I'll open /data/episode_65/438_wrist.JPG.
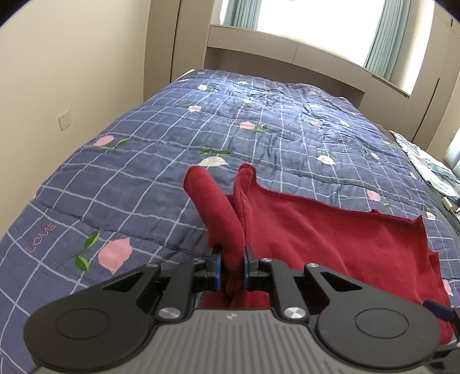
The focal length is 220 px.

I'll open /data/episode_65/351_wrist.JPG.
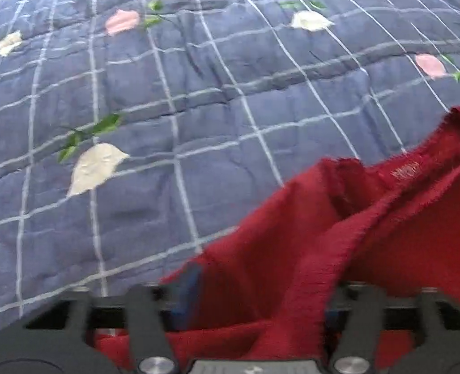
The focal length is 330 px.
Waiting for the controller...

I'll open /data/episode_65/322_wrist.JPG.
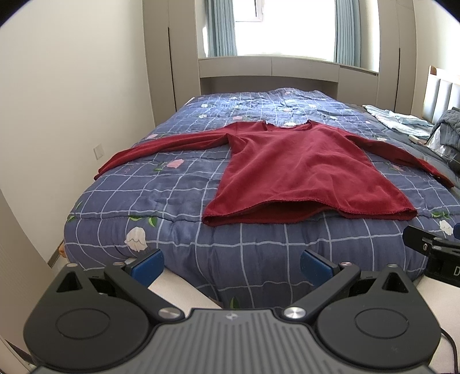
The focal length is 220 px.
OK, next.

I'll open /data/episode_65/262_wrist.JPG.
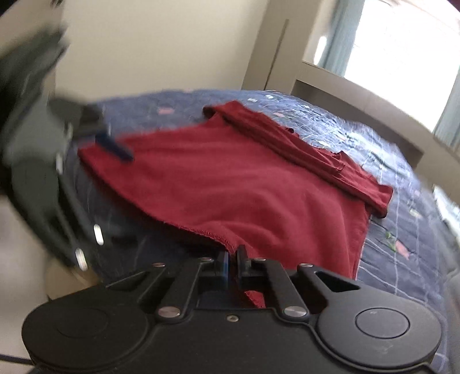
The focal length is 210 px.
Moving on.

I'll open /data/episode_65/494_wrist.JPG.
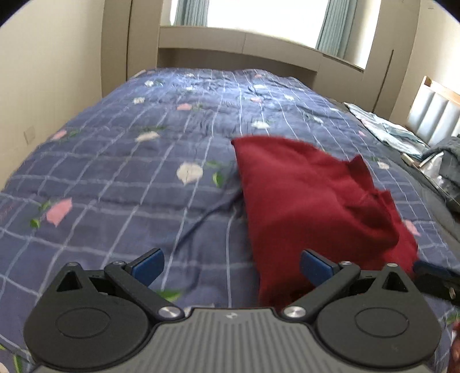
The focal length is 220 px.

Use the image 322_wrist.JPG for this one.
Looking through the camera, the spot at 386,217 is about 29.8 cm away.
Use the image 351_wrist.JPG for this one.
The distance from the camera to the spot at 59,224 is 22.2 cm.
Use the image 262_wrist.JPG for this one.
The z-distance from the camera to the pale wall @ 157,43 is 113.4 cm.
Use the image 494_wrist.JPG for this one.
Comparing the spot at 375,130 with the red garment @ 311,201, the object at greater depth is the spot at 375,130.
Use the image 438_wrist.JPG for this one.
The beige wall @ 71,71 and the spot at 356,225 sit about 144.4 cm from each other.
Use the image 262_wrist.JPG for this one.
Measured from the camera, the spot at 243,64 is 193.3 cm away.
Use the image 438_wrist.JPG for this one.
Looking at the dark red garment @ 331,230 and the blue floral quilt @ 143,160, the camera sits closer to the dark red garment.
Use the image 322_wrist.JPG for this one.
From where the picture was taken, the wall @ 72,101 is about 96.7 cm away.
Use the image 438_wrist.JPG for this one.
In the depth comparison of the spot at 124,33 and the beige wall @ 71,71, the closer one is the beige wall @ 71,71.
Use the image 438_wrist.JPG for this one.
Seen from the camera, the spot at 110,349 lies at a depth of 3.9 cm.
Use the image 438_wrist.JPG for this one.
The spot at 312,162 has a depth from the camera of 47.3 cm.
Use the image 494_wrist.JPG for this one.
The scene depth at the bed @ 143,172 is 32.0 cm.
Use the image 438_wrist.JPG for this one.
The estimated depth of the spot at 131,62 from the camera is 132.5 cm.
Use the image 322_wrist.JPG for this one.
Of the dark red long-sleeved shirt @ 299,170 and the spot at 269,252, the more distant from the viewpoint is the dark red long-sleeved shirt @ 299,170.
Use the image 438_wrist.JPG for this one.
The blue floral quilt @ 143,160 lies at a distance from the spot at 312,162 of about 36.8 cm.
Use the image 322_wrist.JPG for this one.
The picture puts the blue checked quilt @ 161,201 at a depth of 38.0 cm.
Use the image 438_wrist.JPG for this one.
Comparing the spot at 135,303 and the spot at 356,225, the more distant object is the spot at 356,225.
